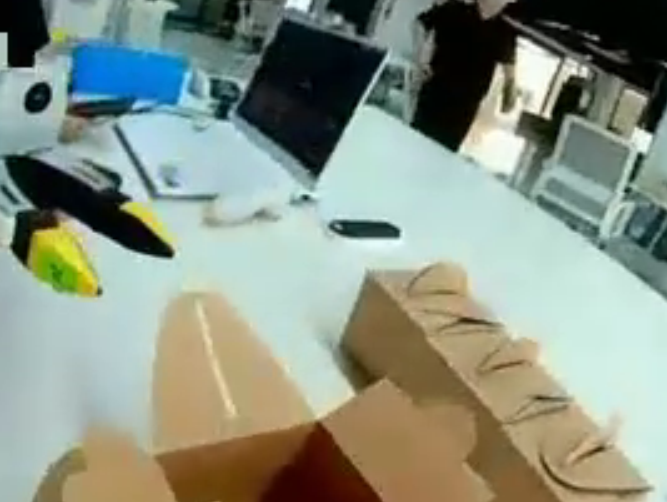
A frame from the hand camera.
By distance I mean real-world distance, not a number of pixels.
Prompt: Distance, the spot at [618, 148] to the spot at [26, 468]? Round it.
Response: 110 inches.

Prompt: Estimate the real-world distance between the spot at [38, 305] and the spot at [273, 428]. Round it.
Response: 11 inches.

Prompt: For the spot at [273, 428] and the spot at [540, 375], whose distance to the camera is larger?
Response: The spot at [540, 375].

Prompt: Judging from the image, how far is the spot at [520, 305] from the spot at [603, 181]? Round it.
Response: 86 inches.

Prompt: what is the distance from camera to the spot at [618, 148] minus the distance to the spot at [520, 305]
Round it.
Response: 68 inches.

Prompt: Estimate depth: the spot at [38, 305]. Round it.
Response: 16 inches.

